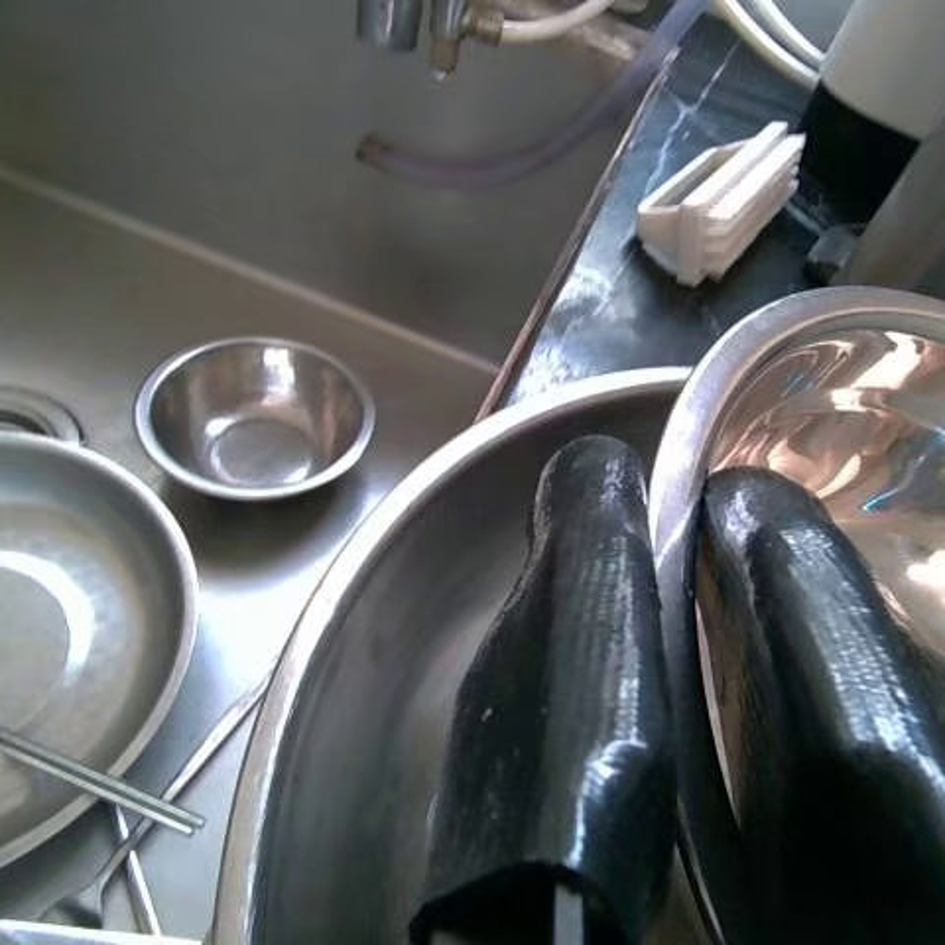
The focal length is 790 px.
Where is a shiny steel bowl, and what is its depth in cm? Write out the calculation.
Pixel: (247, 418)
Endpoints: (136, 418), (373, 418)
Size in pixels = 373 - 136 = 237 px
True size: about 12.1 cm
Depth = focal length * true size / size in pixels = 790 * 12.1 / 237 = 40.3 cm
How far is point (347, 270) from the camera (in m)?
0.502
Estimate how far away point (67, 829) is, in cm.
29.6
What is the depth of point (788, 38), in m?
0.326
